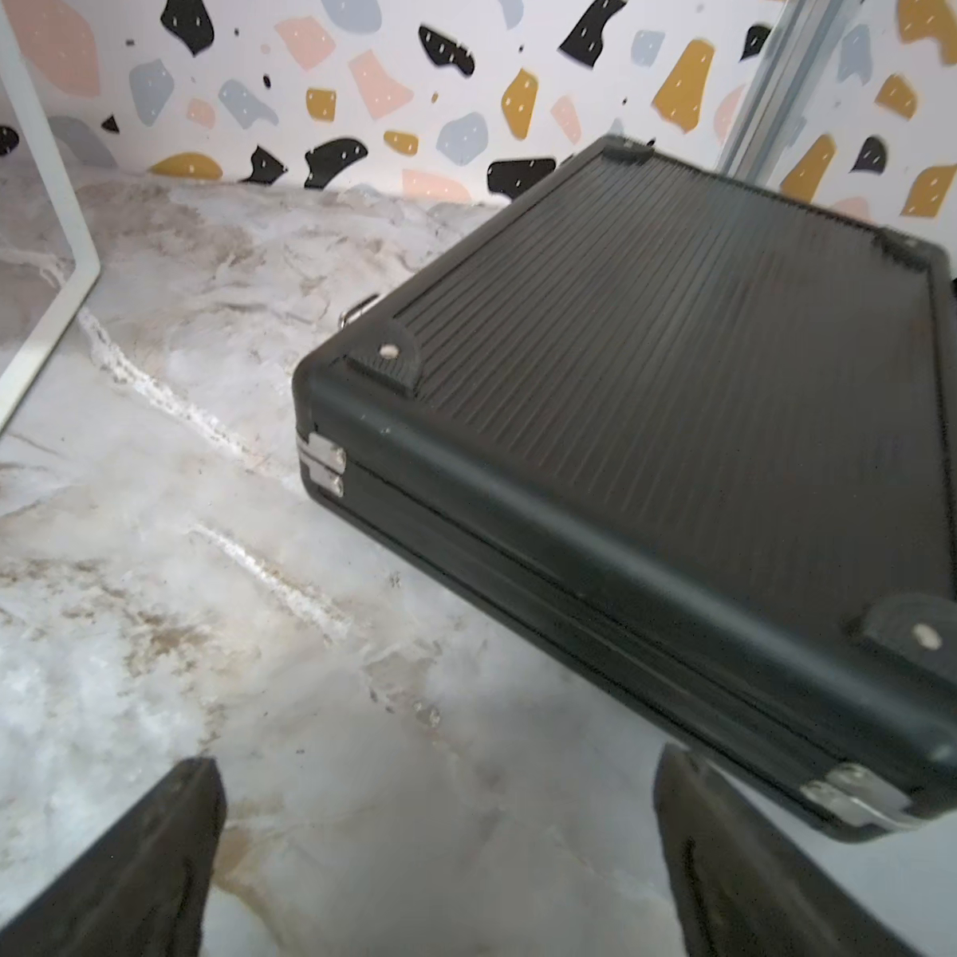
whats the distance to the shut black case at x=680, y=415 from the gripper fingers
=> 4.9 in
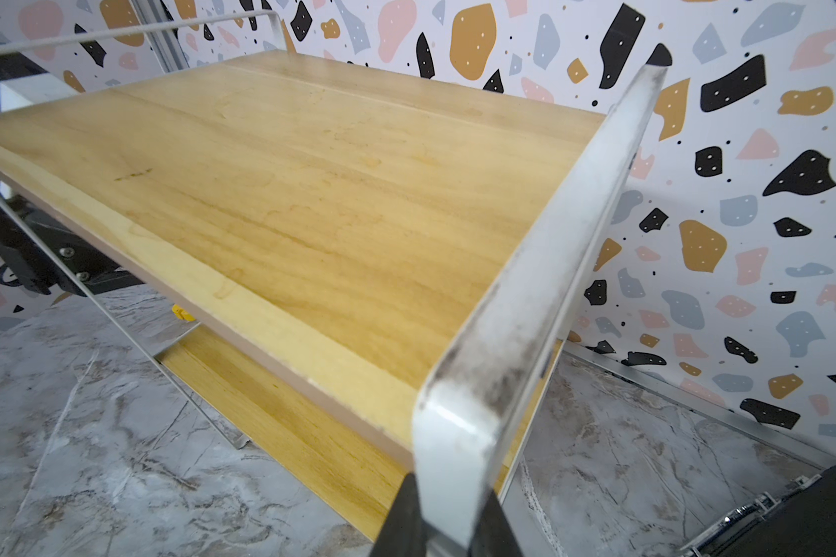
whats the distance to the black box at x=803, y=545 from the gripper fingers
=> 15.1 in
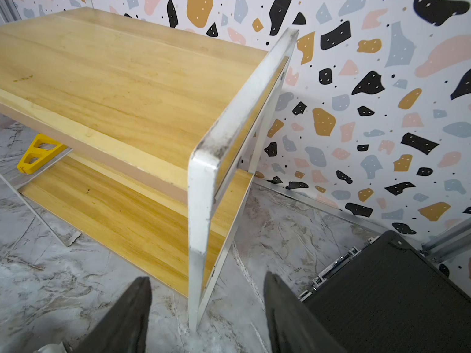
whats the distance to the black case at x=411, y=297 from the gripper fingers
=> 16.7 in
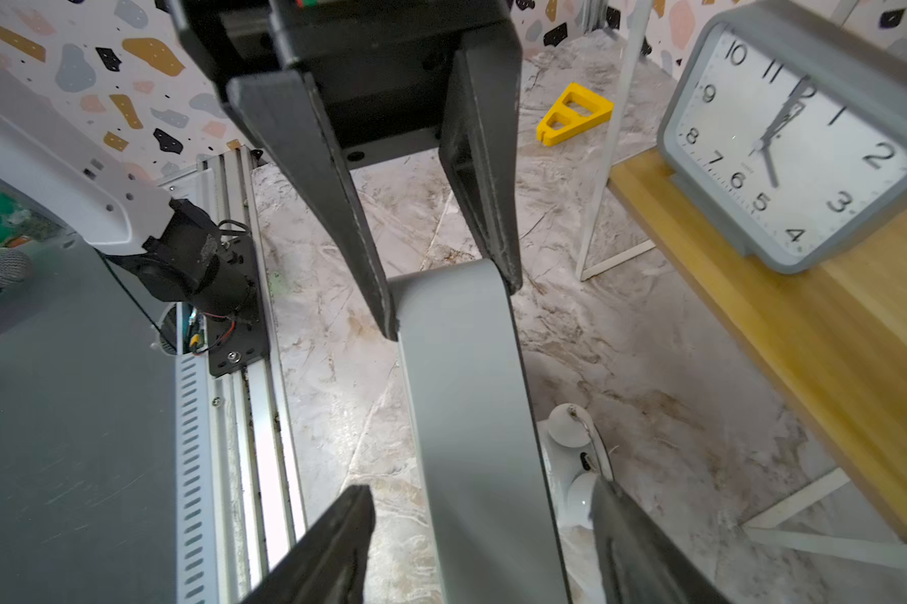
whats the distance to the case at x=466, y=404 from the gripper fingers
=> 1.2 in
